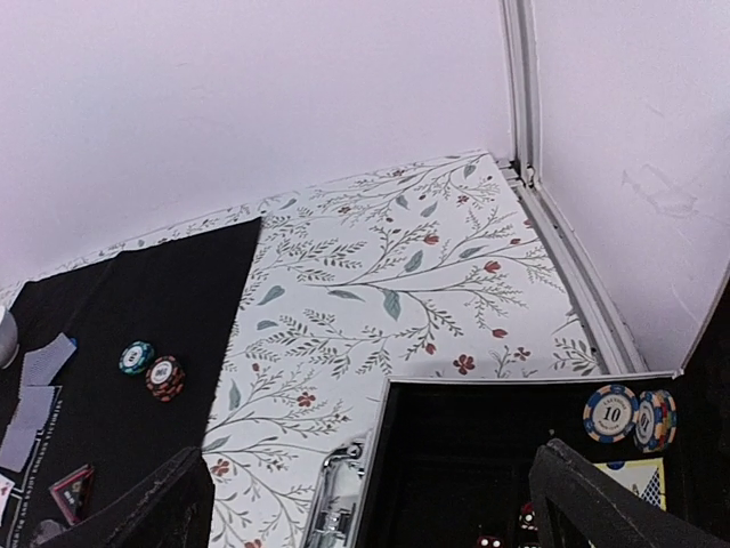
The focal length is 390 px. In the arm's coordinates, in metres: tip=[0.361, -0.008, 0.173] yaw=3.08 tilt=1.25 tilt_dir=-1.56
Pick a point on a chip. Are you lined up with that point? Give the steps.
Chip: at (611, 408)
Where the gripper would land, going straight down: (431, 532)
Offset right in the image ≈ 0.124 m
Offset up in the image ≈ 0.053 m
Image right, in the arm's axes = (cos(yaw), sin(yaw)) = (cos(3.08), sin(3.08)) = (-0.998, 0.062)
Image up, in the arm's axes = (-sin(yaw), cos(yaw)) = (-0.062, -0.998)
Move = offset right * image right + offset up * image up = 0.124 * (-0.998, 0.062) + 0.053 * (-0.062, -0.998) = (-0.127, -0.045) m
Target = tip + move = (0.361, -0.008) + (-0.127, -0.045) = (0.234, -0.053) m
Distance to move = sqrt((-0.127)^2 + (-0.045)^2) = 0.135 m
Lined up (within 0.02 m)? 0.135 >= 0.02, so no
